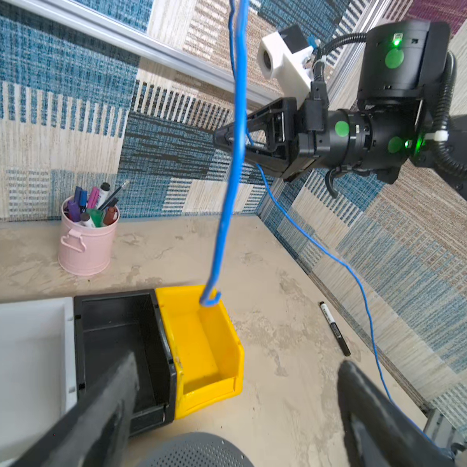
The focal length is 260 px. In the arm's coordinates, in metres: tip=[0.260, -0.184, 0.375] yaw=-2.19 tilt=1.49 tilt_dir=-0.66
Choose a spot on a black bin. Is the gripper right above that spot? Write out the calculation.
Black bin: pixel (117, 320)
Where the gripper would land: below the image
Gap right in the image ≈ -0.072 m
Gap up in the image ≈ 0.257 m
Image right, in the arm's axes = (cos(yaw), sin(yaw)) = (cos(-2.19), sin(-2.19)) = (-0.580, -0.814)
Image up, in the arm's axes = (-sin(yaw), cos(yaw)) = (0.814, -0.580)
Move = gap right · image right + gap up · image up = -0.072 · (-0.580, -0.814) + 0.257 · (0.814, -0.580) = (0.251, -0.090) m
New position = tip + move = (0.260, -0.184) + (0.251, -0.090) = (0.511, -0.274) m
Distance to move = √(0.251² + (-0.090)²) = 0.267 m
Lined up (within 0.02 m)? 0.267 ≥ 0.02, so no
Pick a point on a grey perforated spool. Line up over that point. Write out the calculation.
Grey perforated spool: pixel (193, 450)
Where the gripper would land: below the image
Gap right in the image ≈ 0.073 m
Gap up in the image ≈ 0.087 m
Image right, in the arm's axes = (cos(yaw), sin(yaw)) = (cos(-2.19), sin(-2.19)) = (-0.580, -0.814)
Image up, in the arm's axes = (-sin(yaw), cos(yaw)) = (0.814, -0.580)
Move = gap right · image right + gap up · image up = 0.073 · (-0.580, -0.814) + 0.087 · (0.814, -0.580) = (0.028, -0.110) m
New position = tip + move = (0.260, -0.184) + (0.028, -0.110) = (0.288, -0.294) m
Distance to move = √(0.028² + (-0.110)²) = 0.114 m
Lined up before moving (within 0.02 m)? 0.114 ≥ 0.02, so no
